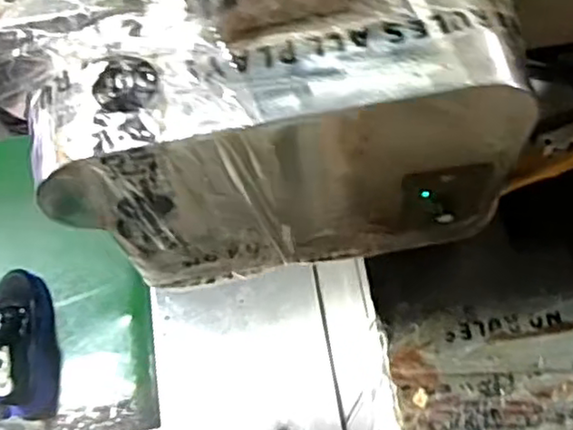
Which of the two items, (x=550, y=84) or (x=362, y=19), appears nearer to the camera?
(x=362, y=19)

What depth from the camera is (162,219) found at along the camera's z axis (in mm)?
400

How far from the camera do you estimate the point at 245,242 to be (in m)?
0.46

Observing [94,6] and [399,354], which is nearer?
[94,6]

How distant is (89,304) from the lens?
3.214 ft

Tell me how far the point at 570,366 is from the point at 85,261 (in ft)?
2.27

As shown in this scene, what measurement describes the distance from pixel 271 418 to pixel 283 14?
668 mm

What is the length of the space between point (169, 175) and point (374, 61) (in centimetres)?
12.3

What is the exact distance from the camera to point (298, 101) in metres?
0.33

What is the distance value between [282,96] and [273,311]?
2.149ft

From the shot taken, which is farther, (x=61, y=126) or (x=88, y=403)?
(x=88, y=403)

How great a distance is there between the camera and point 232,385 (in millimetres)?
912

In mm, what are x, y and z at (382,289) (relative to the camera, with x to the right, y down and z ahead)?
(76, 60, 524)

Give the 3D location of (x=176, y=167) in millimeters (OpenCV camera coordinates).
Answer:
(-59, -25, 353)

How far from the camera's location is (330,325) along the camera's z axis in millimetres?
929

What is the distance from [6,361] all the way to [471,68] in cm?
75.1

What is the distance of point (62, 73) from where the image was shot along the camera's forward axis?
1.142 ft

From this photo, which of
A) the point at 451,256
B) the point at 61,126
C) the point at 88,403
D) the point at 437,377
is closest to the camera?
the point at 61,126

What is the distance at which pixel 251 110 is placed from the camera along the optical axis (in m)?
0.32

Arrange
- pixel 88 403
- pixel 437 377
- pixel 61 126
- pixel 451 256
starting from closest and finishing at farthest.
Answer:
1. pixel 61 126
2. pixel 437 377
3. pixel 451 256
4. pixel 88 403

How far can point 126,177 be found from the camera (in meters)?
0.34

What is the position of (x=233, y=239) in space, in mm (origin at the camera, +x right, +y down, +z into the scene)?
(-37, 17, 453)

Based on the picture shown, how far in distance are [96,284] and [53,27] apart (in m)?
0.68
